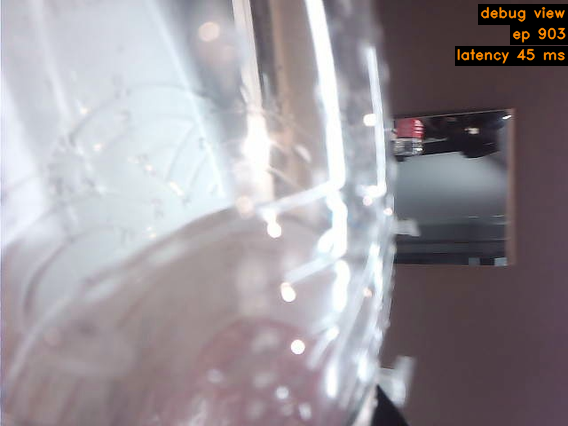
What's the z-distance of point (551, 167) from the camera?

0.478 m

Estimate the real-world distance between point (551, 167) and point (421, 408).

0.404 m

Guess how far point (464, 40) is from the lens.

0.476 m

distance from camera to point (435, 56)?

0.492 m

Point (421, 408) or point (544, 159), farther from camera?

point (421, 408)

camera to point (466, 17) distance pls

0.469 m

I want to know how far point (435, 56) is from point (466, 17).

0.051 m

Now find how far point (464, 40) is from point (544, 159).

0.169 m

